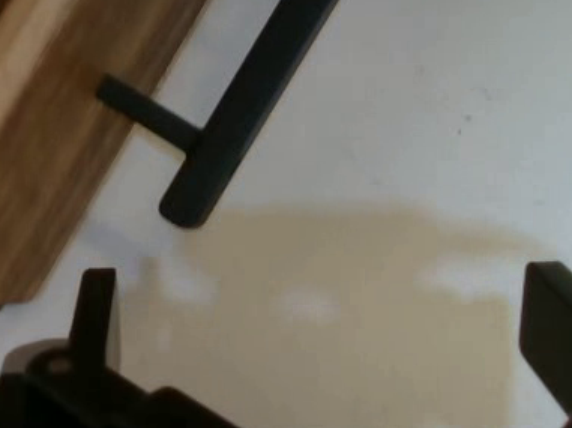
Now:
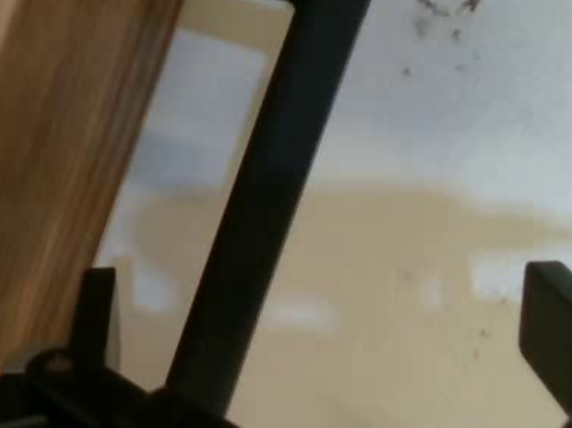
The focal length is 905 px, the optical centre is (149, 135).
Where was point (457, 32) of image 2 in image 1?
out of view
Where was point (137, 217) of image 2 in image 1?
[229, 1]
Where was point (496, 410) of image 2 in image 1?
[461, 173]
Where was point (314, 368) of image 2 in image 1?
[336, 127]
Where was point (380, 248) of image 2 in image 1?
[404, 48]
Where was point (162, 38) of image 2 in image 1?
out of view
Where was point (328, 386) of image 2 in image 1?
[343, 140]
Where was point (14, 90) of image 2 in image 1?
out of view
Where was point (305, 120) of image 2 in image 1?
out of view
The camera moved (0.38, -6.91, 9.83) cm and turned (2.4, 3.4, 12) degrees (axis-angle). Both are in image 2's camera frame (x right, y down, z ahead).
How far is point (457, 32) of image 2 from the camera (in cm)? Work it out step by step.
In image 1: out of view, so can't triangulate
Depth ≈ 26.1 cm
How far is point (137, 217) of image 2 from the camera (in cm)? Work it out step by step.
In image 1: (229, 1)
Lens distortion: small
Without the rotation = (229, 1) rotated by (-2.4, -3.4, -12) degrees = (150, 32)
Disparity in y = 32 − 217 = -185 px
Pixels from centre = 32 − 135 = -103 px
Depth = (focal length × move down − pixels from centre × move ahead) / disparity = (905 × (-6.91) − (-103) × 9.83) / (-185) = (-6253.55 − (-1012.49)) / (-185) = -5241.06 / (-185) = 28.3 cm
